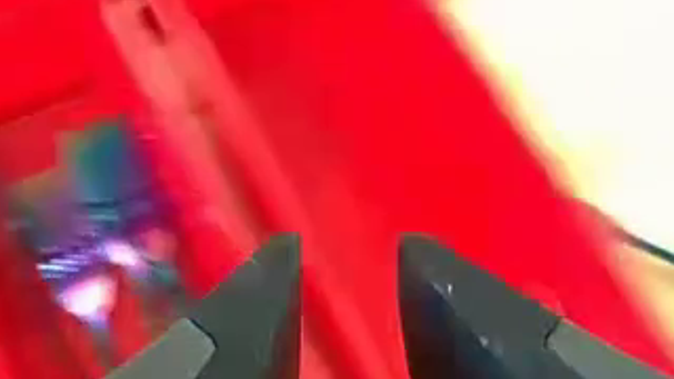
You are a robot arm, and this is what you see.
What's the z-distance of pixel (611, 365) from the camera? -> 6.8 centimetres
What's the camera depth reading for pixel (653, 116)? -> 39.2 centimetres
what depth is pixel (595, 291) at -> 26.6 centimetres
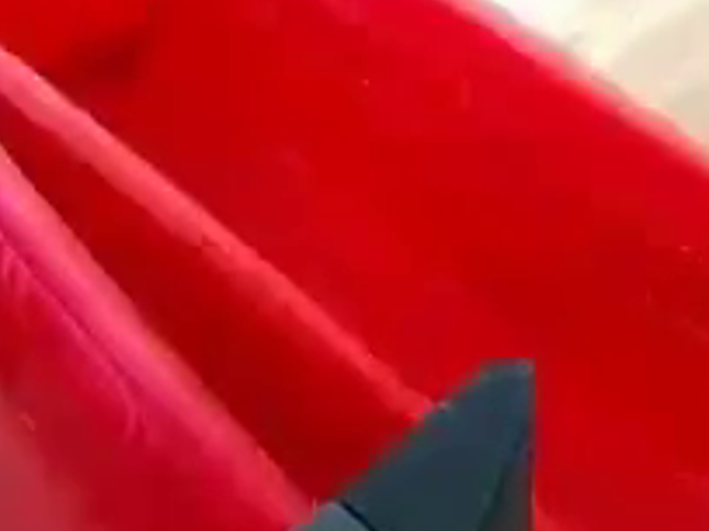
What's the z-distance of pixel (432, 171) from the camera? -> 33.3 centimetres
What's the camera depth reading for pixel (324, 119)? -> 35.7 centimetres
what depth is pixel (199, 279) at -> 24.7 centimetres
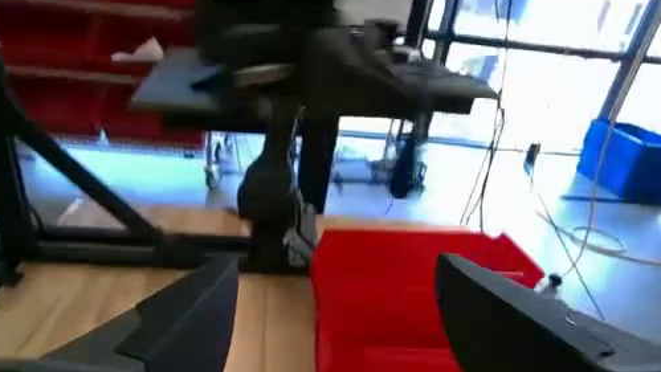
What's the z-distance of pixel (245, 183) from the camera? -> 57.4 centimetres
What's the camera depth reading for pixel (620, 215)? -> 296.7 centimetres
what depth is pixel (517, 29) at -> 339.4 centimetres
